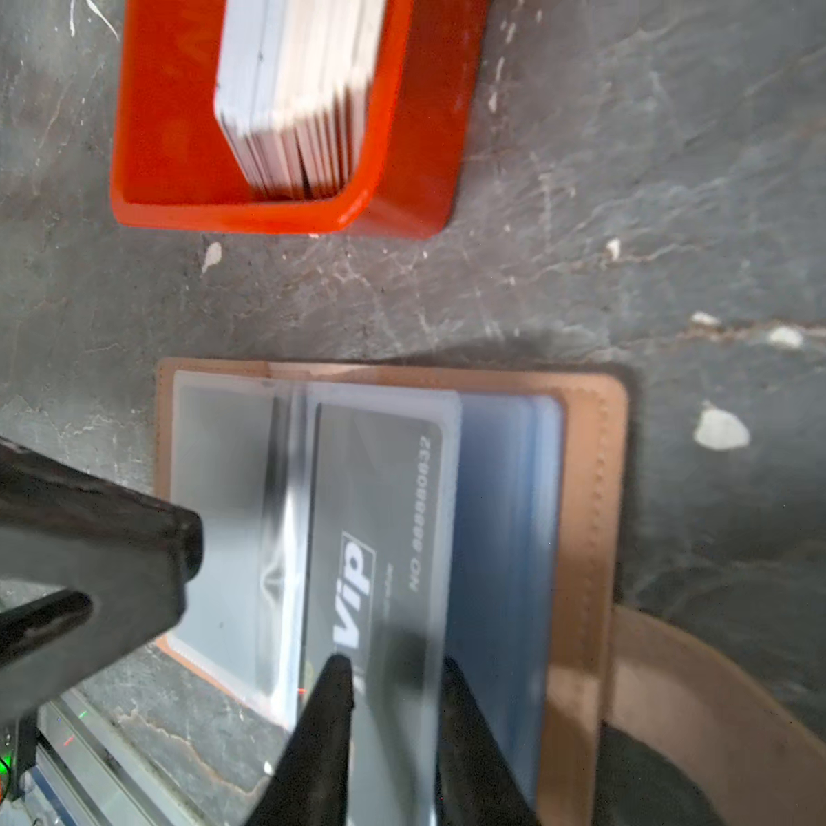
With respect to the gripper's fingertips, which is closer: the card holder located at 590,501 or the stacked cards located at 303,93?
Answer:
The card holder.
Looking from the VIP card located at 374,501 in the image, is the stacked cards located at 303,93 up or down?
Answer:
Up.
As seen in the frame, should the VIP card located at 374,501 be carried up or down to reach the orange tray located at 161,143?
Answer:
Up.
Hey, can you tell whether the orange tray located at 161,143 is left or right of the gripper in this picture?
Answer:
Left.
Horizontally in the photo, is the path from the orange tray located at 161,143 to the VIP card located at 374,501 to the right or to the left?
Answer:
Right.
do the fingertips overshoot the orange tray located at 161,143 when the gripper goes 20 cm forward? (Y/N)
Answer:
Y.
